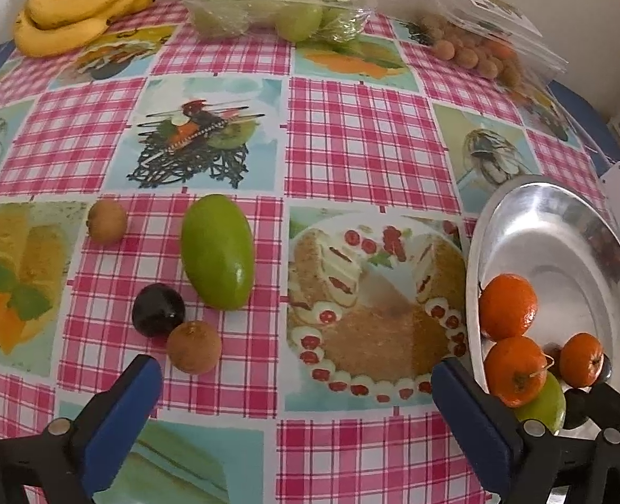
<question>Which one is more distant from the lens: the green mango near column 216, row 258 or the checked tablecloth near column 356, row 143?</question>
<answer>the checked tablecloth</answer>
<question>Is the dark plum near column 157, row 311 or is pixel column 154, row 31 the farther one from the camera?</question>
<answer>pixel column 154, row 31</answer>
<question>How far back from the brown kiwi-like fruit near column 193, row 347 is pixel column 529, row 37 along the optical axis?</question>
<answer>around 10.7 centimetres</answer>
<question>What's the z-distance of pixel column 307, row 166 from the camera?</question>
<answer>around 20.4 centimetres</answer>
